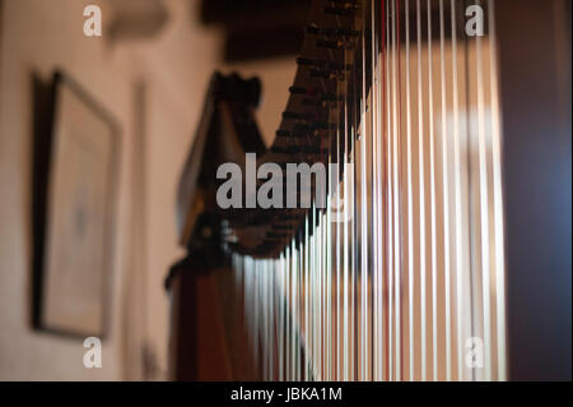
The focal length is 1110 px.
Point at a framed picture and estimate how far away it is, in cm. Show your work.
Location: (75, 212)
Edges: (73, 334), (75, 84)
Size in the image = sqrt((75 - 73)^2 + (334 - 84)^2) = 250 px
True size: about 58.0 cm
Depth = focal length * true size / size in the image = 1110 * 58.0 / 250 = 257.5 cm
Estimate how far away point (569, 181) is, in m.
1.026
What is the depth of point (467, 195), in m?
1.136
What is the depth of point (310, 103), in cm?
139.2
